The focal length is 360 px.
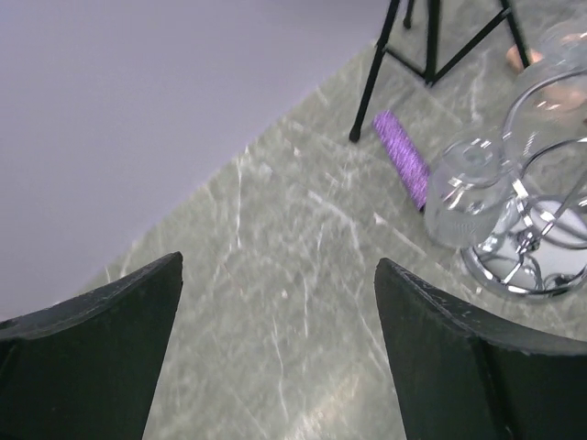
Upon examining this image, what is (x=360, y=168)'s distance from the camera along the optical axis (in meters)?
0.581

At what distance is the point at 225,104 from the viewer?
59.6cm

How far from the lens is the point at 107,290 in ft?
0.335

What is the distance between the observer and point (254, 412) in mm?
462

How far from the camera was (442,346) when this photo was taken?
0.269 feet

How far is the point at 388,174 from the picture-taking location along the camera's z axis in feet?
1.845

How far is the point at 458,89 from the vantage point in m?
0.598

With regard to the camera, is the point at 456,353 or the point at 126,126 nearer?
the point at 456,353

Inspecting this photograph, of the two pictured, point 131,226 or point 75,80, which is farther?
point 131,226

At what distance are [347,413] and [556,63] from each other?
16.46 inches

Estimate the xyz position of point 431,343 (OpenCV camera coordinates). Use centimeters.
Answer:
(3.5, 3.0, 8.9)

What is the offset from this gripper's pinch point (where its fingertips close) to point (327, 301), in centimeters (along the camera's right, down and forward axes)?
(5.5, 9.2, 35.2)

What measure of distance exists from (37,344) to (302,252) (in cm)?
48.3

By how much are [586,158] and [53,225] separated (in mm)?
777

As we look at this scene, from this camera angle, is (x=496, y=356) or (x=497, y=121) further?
(x=497, y=121)

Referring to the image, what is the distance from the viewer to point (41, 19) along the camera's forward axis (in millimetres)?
391

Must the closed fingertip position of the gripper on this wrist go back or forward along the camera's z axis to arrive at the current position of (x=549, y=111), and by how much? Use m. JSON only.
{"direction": "forward", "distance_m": 0.184}

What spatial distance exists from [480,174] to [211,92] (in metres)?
0.436

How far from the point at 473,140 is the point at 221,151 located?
1.511ft

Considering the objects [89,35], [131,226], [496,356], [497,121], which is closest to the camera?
[496,356]

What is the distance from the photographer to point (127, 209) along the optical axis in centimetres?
60.3

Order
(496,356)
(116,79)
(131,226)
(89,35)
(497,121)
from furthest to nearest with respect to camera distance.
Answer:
1. (131,226)
2. (497,121)
3. (116,79)
4. (89,35)
5. (496,356)

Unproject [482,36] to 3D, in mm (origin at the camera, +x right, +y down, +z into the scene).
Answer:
(263, -257, 490)

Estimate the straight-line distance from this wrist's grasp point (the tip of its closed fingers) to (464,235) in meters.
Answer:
0.250

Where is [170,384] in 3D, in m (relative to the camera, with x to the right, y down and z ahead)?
(-0.174, 0.232, 0.508)

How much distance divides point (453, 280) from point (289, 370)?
0.246 meters

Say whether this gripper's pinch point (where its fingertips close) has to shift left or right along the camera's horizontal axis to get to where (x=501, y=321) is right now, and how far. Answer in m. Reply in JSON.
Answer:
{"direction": "right", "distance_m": 0.055}
